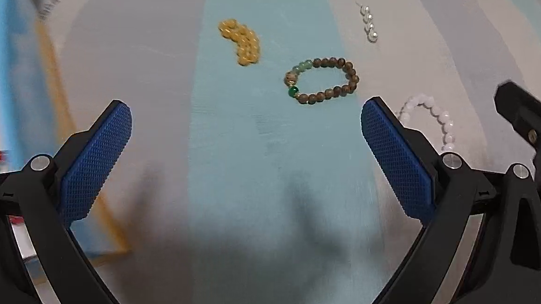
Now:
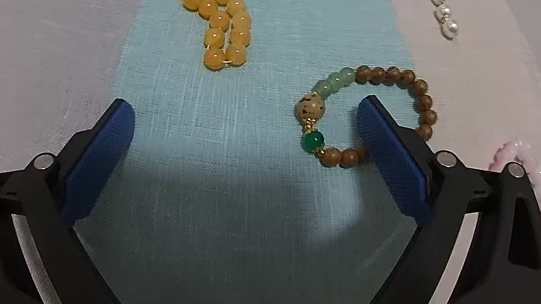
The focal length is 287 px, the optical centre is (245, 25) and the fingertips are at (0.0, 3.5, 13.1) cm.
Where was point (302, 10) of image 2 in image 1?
[285, 33]
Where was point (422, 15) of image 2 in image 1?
[356, 29]
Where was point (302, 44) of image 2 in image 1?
[287, 50]
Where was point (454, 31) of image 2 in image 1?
[375, 37]
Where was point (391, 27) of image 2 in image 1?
[335, 38]
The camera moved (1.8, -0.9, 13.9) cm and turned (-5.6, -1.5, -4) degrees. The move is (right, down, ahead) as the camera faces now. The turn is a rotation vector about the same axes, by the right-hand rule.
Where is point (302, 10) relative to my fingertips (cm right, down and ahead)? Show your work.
In image 1: (285, 33)
Lens distortion: too large to triangulate
Estimated depth: about 15.3 cm
Right of the camera = (x - centre x) * depth / focal length = (302 - 245) * 15.3 / 287 = 3.0 cm
Down from the camera = (y - centre y) * depth / focal length = (10 - 25) * 15.3 / 287 = -0.8 cm
Offset = (right, down, depth) - fingertips = (3.0, -0.8, 15.3) - (0.0, 3.5, 13.1) = (3.0, -4.3, 2.2) cm
Would the fingertips close on that exact spot? no
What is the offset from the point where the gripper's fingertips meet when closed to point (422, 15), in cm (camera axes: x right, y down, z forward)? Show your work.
In image 1: (356, 29)
Lens distortion: too large to triangulate
Estimated depth: about 15.9 cm
Right of the camera: about 11.4 cm
Down from the camera: about -0.7 cm
Offset = (right, down, depth) - fingertips = (11.4, -0.7, 15.9) - (0.0, 3.5, 13.1) = (11.4, -4.2, 2.8) cm
Would the fingertips close on that exact spot? no
